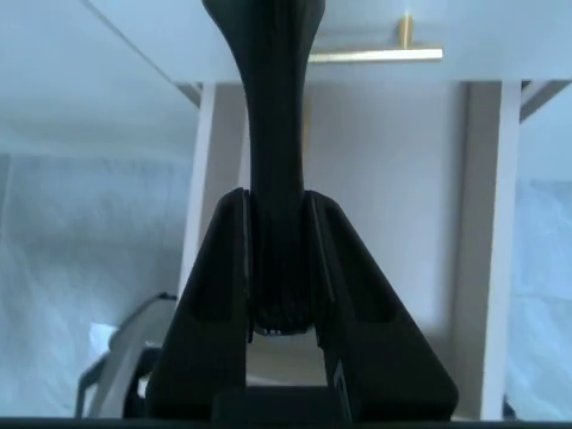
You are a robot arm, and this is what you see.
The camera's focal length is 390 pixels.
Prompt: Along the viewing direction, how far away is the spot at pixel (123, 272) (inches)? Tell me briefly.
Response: Depth: 43.6 inches.

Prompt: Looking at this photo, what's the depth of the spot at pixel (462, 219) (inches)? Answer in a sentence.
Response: The spot at pixel (462, 219) sits about 21.9 inches away.

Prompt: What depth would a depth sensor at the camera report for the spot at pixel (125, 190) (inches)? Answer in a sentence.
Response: It's roughly 44.2 inches from the lens.

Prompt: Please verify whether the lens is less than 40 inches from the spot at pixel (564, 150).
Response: Yes.

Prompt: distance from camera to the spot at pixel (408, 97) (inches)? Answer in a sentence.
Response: It's about 24.0 inches away.

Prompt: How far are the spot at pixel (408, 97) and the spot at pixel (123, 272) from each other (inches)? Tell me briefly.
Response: About 35.4 inches.

